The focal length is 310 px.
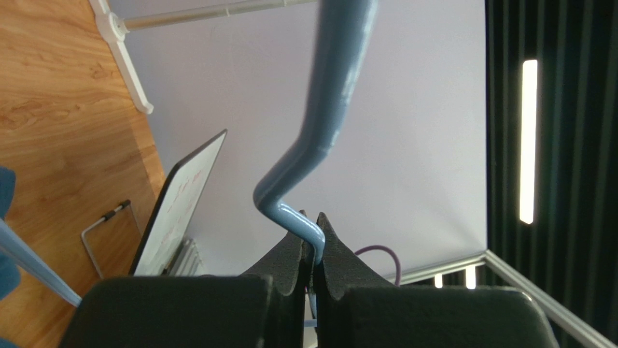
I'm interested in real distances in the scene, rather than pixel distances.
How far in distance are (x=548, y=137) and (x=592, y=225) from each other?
0.606 metres

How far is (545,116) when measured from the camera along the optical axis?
206.7cm

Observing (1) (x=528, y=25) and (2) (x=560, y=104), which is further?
(1) (x=528, y=25)

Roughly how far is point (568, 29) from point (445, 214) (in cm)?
158.8

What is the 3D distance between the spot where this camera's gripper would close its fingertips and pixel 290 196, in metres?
0.772

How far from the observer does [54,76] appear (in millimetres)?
463

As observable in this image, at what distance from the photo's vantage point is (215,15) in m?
0.655

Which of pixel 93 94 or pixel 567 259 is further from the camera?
pixel 567 259

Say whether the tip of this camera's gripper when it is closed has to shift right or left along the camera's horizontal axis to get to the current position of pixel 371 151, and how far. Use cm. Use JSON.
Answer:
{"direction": "right", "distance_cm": 16.8}

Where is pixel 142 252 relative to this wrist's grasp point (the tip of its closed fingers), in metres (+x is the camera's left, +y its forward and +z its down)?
(0.179, 0.178, 0.060)

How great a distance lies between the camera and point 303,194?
3.020 ft

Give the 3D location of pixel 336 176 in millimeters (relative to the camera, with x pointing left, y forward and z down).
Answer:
(-68, 918, -2)

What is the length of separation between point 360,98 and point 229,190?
449 mm

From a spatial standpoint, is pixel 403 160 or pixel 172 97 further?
pixel 403 160

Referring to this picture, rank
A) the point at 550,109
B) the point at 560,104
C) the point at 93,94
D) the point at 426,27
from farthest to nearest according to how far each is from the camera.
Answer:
1. the point at 550,109
2. the point at 560,104
3. the point at 426,27
4. the point at 93,94

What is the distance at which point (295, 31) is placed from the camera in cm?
79.8

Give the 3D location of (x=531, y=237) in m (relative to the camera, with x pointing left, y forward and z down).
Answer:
(-1.683, 2.395, 0.463)

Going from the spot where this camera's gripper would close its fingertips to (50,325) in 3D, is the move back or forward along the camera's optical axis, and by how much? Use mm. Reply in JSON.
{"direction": "forward", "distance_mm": 218}

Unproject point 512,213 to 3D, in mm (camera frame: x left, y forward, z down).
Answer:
(-1657, 2579, 306)

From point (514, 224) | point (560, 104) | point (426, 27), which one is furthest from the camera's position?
point (514, 224)

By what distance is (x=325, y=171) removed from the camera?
909 millimetres

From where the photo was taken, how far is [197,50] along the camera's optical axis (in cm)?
78.1

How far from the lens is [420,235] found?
101.1 cm

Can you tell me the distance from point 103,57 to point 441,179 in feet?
3.011

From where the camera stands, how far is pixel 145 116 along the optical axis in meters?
0.760

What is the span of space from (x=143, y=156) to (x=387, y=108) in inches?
25.06

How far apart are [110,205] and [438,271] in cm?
96.1
